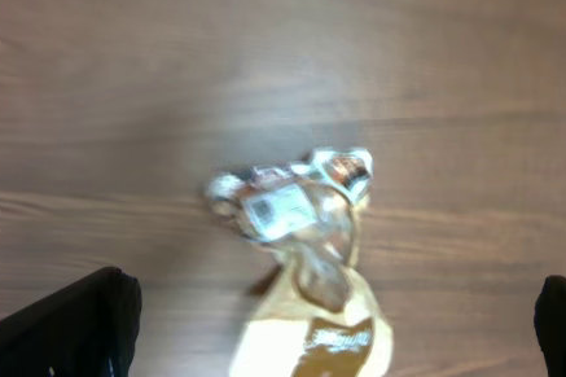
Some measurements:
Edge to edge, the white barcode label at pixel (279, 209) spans 55 mm.
